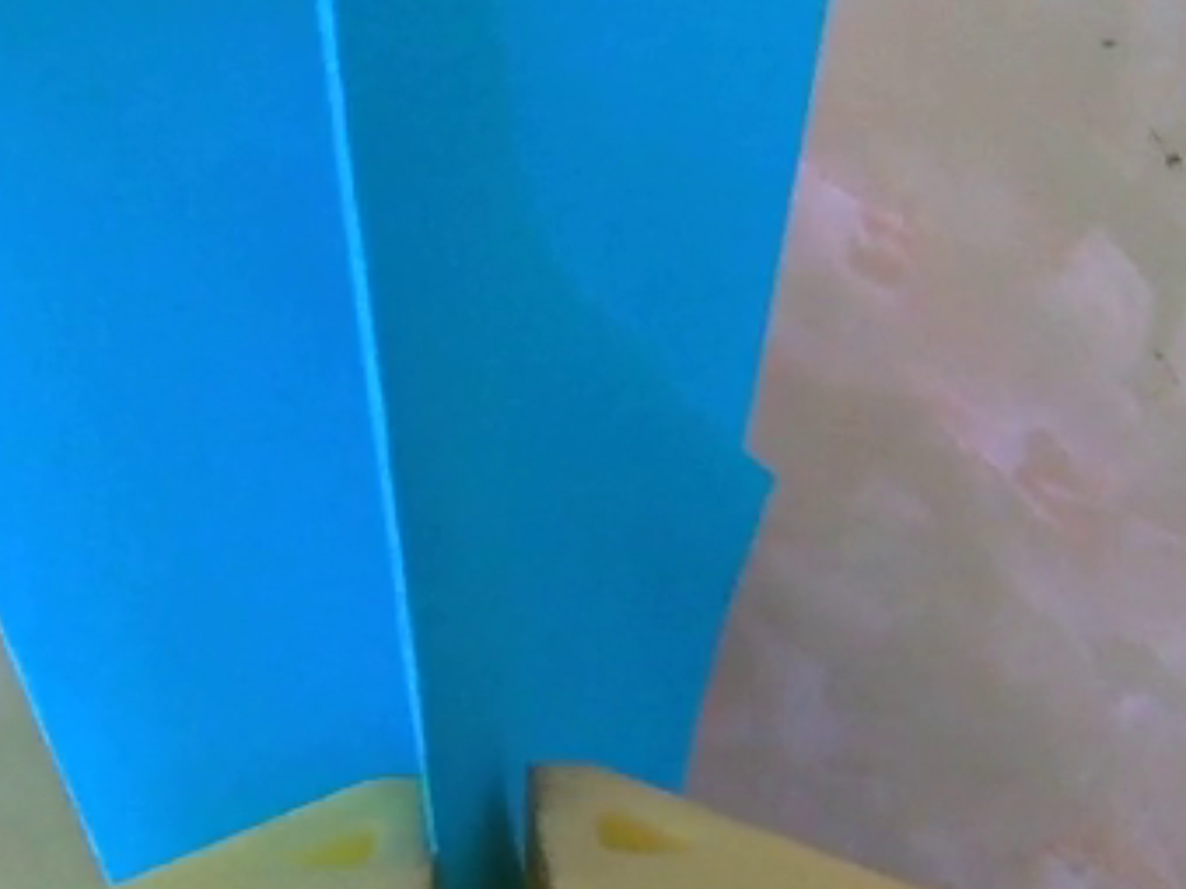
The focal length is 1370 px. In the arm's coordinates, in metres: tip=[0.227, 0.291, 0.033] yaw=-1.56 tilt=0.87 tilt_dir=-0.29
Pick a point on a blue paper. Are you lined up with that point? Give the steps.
Blue paper: at (292, 36)
Going straight down, the gripper lands at: (486, 833)
Gap right in the image ≈ -0.012 m
Gap up in the image ≈ 0.072 m
Image right, in the arm's axes = (cos(yaw), sin(yaw)) = (cos(-1.56), sin(-1.56)) = (0.011, -1.000)
Image up, in the arm's axes = (-sin(yaw), cos(yaw)) = (1.000, 0.011)
Move = gap right * image right + gap up * image up = -0.012 * (0.011, -1.000) + 0.072 * (1.000, 0.011) = (0.072, 0.013) m
Target = tip + move = (0.227, 0.291) + (0.072, 0.013) = (0.299, 0.304) m
Distance to move = sqrt(0.072^2 + 0.013^2) = 0.073 m
Lined up (within 0.02 m)? 0.073 >= 0.02, so no
